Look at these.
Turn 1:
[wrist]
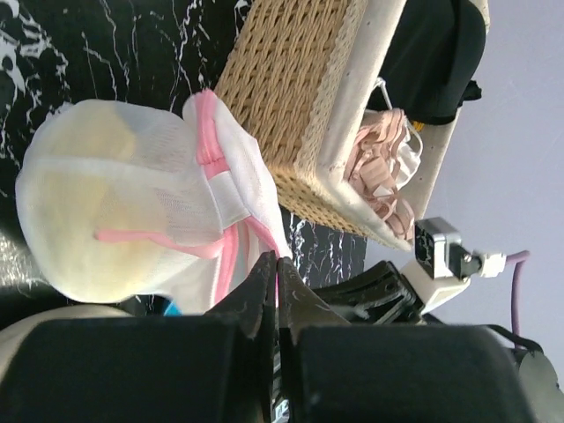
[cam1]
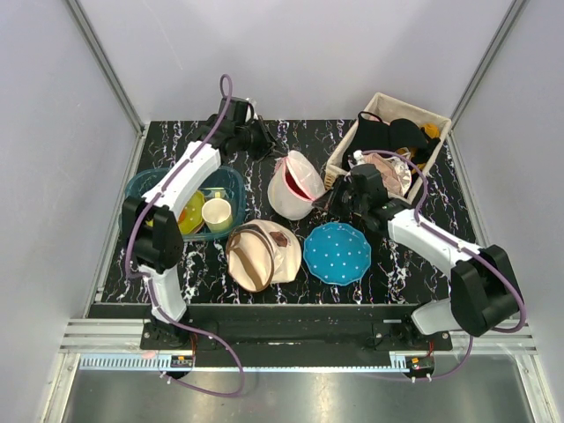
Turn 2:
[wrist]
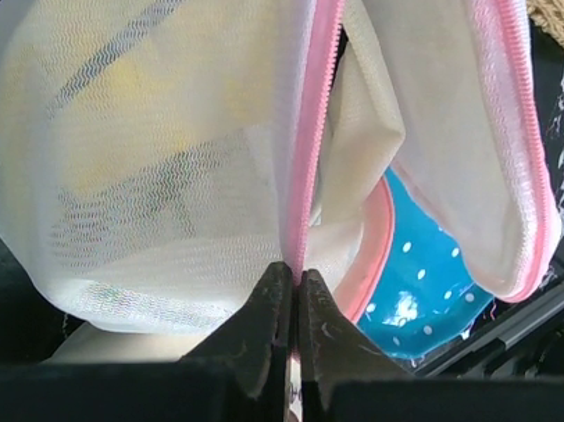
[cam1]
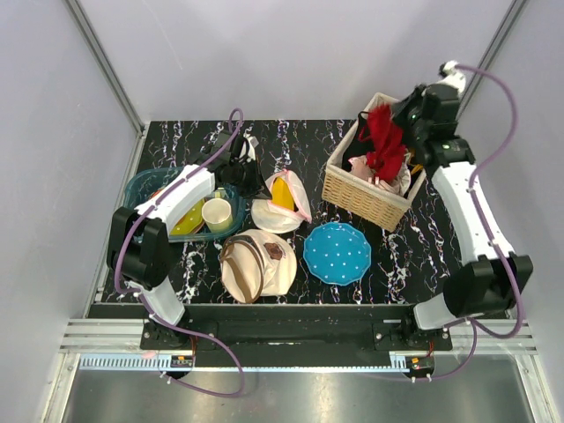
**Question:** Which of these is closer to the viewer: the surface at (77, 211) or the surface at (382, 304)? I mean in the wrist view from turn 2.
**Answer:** Between the surface at (77, 211) and the surface at (382, 304), the one closer to the camera is the surface at (77, 211).

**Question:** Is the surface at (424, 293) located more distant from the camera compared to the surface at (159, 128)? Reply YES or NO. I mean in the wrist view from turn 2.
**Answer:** YES.

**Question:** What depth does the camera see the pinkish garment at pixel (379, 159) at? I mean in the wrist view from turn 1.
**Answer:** The pinkish garment at pixel (379, 159) has a depth from the camera of 42.1 cm.

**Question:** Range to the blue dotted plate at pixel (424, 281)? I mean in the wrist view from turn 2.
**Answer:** The distance from the camera to the blue dotted plate at pixel (424, 281) is 39.5 cm.

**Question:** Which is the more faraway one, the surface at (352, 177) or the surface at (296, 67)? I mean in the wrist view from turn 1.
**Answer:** Of the surface at (352, 177) and the surface at (296, 67), the more distant from the viewpoint is the surface at (352, 177).

